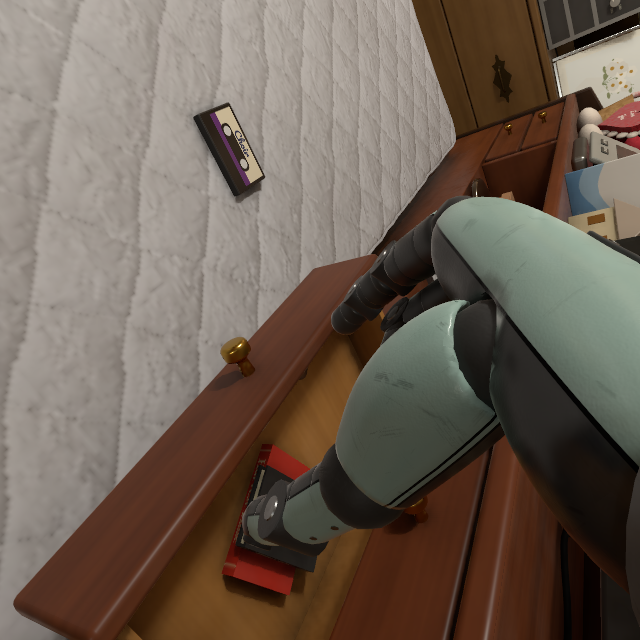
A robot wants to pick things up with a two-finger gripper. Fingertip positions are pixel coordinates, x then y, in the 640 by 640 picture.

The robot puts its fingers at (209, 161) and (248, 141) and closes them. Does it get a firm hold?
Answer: Yes

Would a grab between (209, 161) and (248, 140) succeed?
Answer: Yes

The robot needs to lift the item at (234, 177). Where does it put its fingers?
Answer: [[243, 126], [257, 194]]

